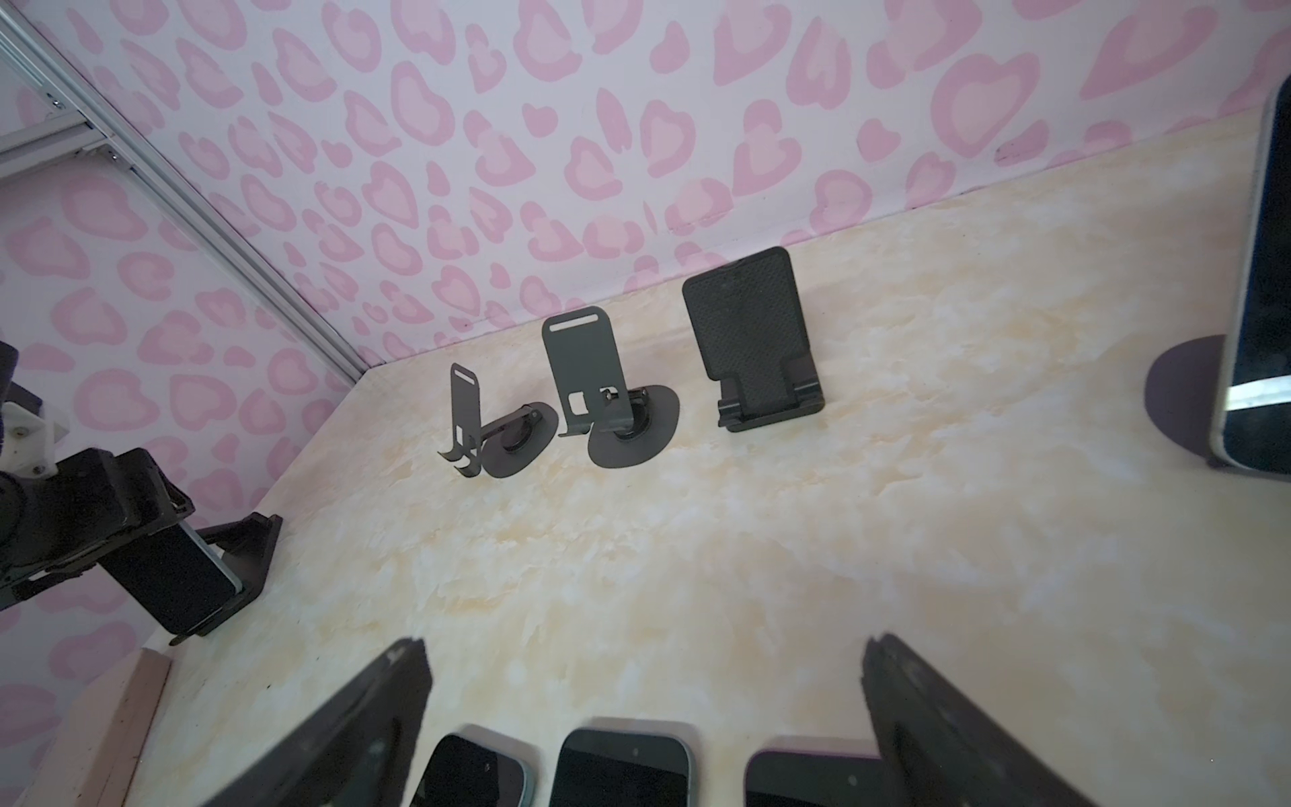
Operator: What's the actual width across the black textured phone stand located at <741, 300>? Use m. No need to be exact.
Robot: 0.07
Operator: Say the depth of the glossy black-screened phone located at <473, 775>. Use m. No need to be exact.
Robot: 0.24
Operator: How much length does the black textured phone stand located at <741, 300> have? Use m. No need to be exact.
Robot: 0.10
